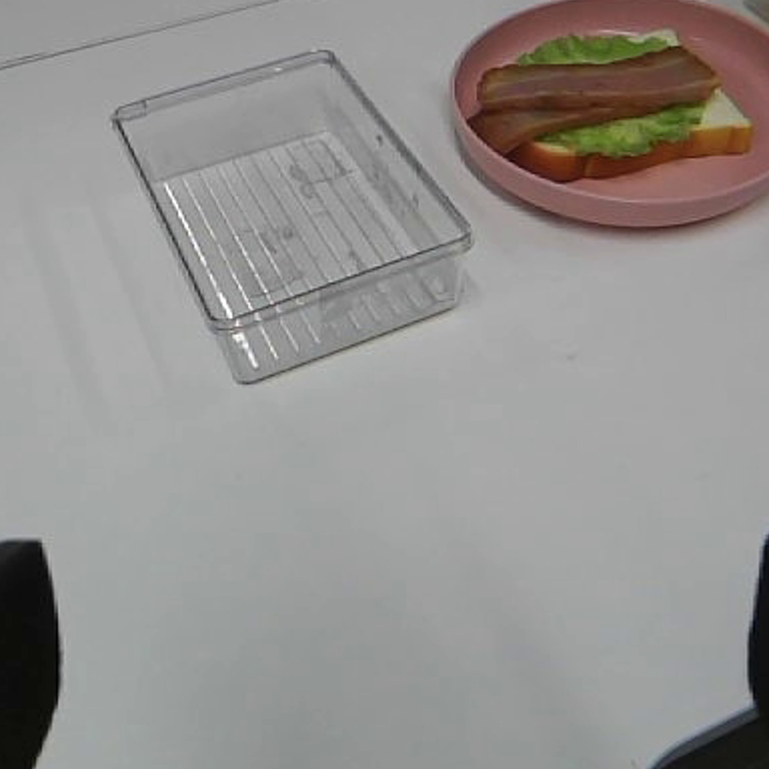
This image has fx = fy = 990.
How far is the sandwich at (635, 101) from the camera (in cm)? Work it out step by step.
Actual size ≈ 15.1 cm
Endpoints: (469, 118), (726, 93)
Apparent size = √((726 − 469)² + (118 − 93)²) = 258 px
Depth = focal length × actual size ÷ apparent size = 990 × 15.1 ÷ 258 = 57.9 cm
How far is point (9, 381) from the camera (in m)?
0.485
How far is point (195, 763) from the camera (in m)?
0.358
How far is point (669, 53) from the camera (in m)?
0.587
